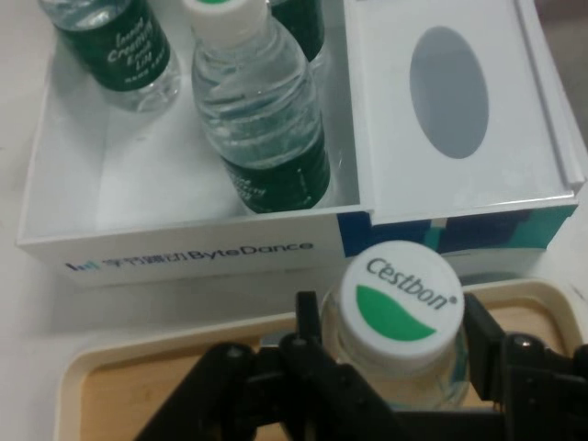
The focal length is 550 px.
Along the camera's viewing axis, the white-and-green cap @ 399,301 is 5.9 in out.
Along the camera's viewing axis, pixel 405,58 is 13.0 in out.
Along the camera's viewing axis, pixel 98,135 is 16.1 in out.
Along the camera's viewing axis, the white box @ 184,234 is 12.0 in out.
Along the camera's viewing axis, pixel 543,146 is 11.6 in out.
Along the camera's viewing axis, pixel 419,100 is 12.5 in out.
